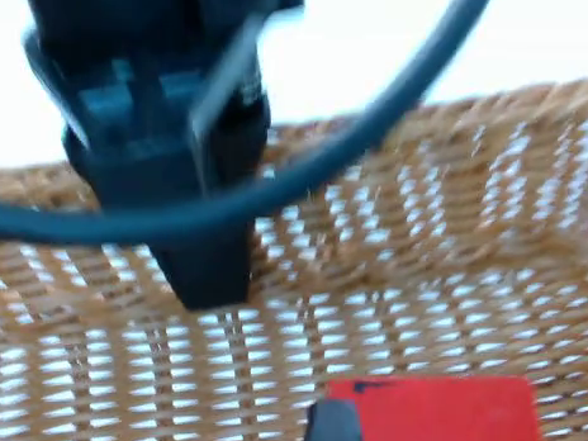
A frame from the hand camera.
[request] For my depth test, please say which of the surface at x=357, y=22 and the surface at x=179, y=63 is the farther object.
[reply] The surface at x=357, y=22
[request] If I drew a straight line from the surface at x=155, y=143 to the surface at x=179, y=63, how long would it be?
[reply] 2.5 cm
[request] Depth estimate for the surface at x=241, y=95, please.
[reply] 21.4 cm
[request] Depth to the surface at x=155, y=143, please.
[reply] 18.7 cm
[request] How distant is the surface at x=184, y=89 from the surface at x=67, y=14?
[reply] 3.2 cm
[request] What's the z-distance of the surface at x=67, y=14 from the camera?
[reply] 18.3 cm
